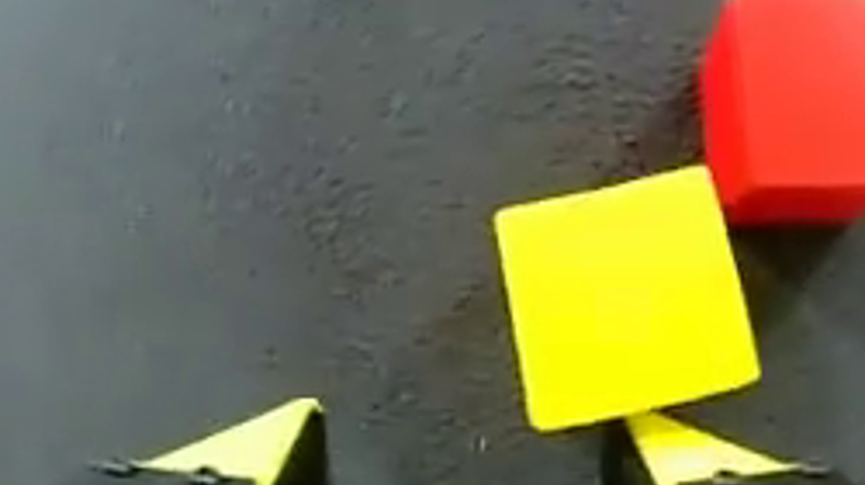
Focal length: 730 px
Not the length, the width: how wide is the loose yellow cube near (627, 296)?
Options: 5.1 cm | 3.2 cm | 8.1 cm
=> 3.2 cm
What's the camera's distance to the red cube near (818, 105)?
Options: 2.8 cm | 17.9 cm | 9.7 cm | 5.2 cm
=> 9.7 cm
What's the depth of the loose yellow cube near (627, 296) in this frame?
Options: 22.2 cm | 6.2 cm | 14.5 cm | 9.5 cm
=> 9.5 cm
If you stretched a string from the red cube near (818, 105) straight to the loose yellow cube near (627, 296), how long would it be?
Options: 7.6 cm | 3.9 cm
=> 3.9 cm
